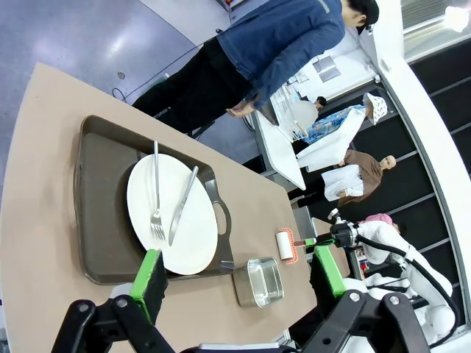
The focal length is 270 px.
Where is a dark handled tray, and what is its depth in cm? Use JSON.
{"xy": [110, 148], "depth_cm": 45.8}
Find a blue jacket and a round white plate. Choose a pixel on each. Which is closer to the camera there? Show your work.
Blue jacket: pixel (275, 40), depth ≈ 96.2 cm
Round white plate: pixel (190, 254), depth ≈ 52.2 cm
Depths: 52.2 < 96.2
Answer: round white plate
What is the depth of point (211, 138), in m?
2.703
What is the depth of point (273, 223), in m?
1.008
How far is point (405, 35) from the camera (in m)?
3.253
